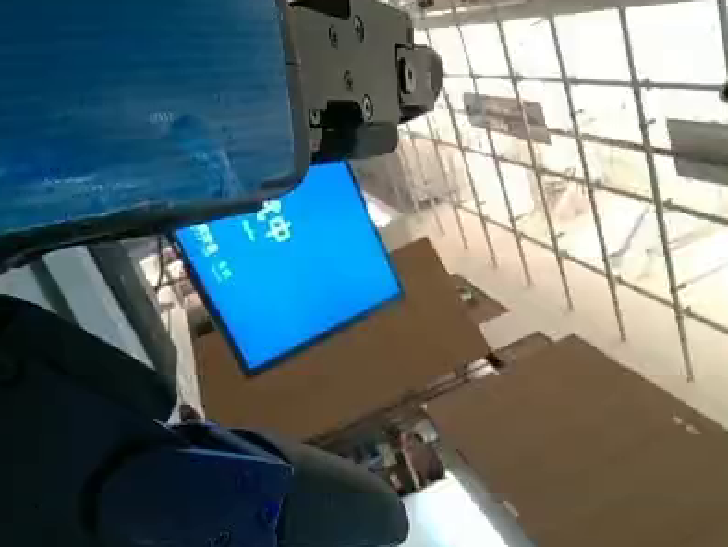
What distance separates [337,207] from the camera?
138.0 cm

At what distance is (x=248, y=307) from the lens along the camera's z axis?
1333mm

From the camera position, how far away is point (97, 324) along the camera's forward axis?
1069 millimetres

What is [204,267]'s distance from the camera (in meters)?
1.300
